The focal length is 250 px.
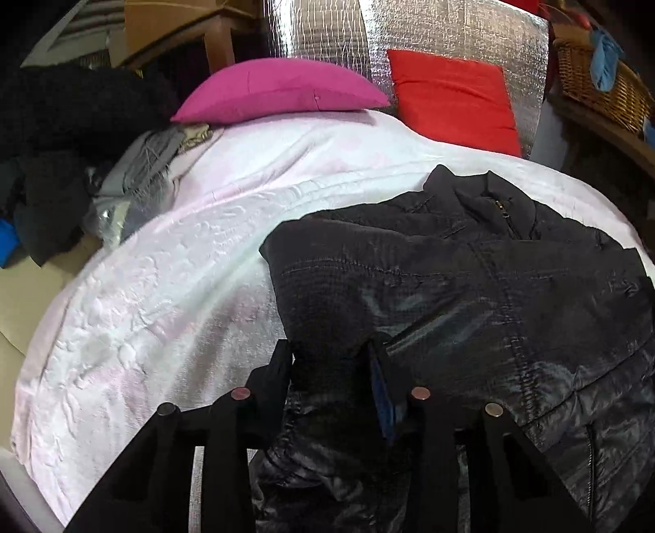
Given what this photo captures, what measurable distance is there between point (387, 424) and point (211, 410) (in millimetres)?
57

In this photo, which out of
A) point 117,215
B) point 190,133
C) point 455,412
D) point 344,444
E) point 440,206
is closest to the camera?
point 455,412

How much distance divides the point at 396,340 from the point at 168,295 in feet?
0.769

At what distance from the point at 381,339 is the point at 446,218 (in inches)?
7.28

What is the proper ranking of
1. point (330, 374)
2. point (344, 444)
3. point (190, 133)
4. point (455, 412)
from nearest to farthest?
point (455, 412), point (344, 444), point (330, 374), point (190, 133)

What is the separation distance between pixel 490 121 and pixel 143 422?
94.3 centimetres

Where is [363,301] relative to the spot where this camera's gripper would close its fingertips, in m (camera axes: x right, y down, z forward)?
(0.024, -0.023, 0.017)

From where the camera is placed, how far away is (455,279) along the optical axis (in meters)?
0.152

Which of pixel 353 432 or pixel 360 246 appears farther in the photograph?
pixel 360 246

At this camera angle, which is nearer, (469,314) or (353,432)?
(353,432)

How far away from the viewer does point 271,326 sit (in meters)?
0.193

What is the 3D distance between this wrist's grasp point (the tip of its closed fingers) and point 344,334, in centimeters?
1.3

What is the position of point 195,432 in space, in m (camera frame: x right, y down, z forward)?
(-0.041, 0.049, 0.063)

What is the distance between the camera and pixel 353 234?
182 mm

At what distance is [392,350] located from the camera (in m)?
0.129

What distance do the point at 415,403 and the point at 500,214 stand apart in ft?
0.925

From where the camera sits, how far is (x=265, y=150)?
40.0 cm

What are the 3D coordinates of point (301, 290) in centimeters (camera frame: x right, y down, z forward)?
(-1.4, 0.5, 15.4)

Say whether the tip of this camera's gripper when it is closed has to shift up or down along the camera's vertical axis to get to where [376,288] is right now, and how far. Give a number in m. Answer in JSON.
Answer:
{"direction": "up", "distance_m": 0.031}

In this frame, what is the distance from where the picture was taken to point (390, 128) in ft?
1.377

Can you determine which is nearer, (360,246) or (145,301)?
(360,246)

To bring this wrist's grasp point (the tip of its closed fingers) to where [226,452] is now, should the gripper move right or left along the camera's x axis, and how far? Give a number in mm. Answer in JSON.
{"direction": "left", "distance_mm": 26}

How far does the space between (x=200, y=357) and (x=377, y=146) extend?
0.415 metres

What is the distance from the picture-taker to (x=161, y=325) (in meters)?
0.203

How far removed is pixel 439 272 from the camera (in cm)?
15.7

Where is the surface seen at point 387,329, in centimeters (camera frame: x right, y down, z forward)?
(3.6, 2.7, 13.8)

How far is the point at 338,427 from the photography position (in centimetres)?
10.2
